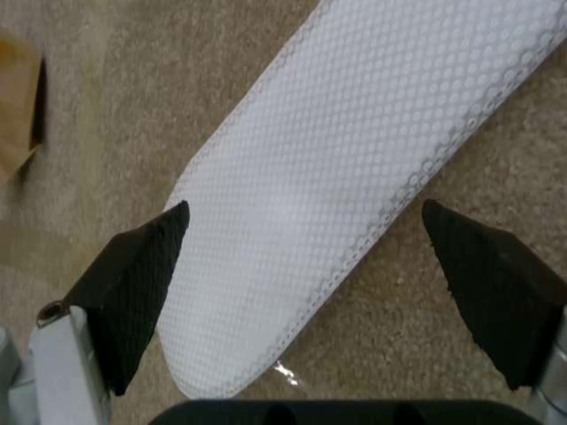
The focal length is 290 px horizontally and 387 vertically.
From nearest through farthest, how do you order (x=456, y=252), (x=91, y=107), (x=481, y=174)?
(x=456, y=252) < (x=481, y=174) < (x=91, y=107)

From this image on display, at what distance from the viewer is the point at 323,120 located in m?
0.15

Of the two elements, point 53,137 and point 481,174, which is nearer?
point 481,174

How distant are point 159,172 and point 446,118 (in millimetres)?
192

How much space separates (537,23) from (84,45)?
35.1cm

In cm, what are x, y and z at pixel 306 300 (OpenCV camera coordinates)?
(1.1, 3.4, 14.9)

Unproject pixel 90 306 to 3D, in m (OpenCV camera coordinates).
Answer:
(-0.047, 0.017, 0.070)

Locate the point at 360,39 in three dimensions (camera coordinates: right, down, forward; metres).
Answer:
(0.038, -0.065, 0.142)

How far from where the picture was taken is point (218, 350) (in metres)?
0.17

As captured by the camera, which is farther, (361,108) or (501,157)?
(361,108)

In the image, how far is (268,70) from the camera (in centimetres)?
17.0

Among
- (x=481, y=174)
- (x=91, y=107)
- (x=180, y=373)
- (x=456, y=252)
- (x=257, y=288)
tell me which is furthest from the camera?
(x=91, y=107)

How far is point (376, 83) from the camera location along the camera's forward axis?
0.450ft

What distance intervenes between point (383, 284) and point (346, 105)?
0.223 feet

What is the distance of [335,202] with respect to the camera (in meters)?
0.14

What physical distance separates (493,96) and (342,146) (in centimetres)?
6.3

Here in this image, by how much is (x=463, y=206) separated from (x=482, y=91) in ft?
0.12

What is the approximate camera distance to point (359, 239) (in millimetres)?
137

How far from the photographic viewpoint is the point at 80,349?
63 mm

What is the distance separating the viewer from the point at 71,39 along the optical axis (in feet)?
0.98

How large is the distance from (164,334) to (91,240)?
124mm

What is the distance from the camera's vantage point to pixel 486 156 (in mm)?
120

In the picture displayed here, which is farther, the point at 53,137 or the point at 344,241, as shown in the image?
the point at 53,137
